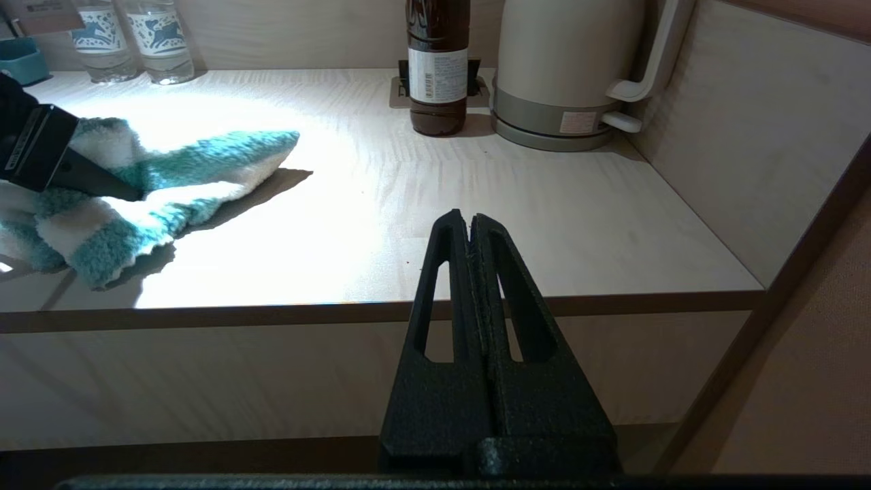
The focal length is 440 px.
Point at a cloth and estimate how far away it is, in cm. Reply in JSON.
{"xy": [79, 230], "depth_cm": 28.7}
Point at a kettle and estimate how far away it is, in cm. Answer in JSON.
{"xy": [563, 89], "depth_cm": 42.1}
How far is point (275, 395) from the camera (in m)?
0.337
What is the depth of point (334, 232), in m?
0.348
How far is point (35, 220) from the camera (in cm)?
29.7
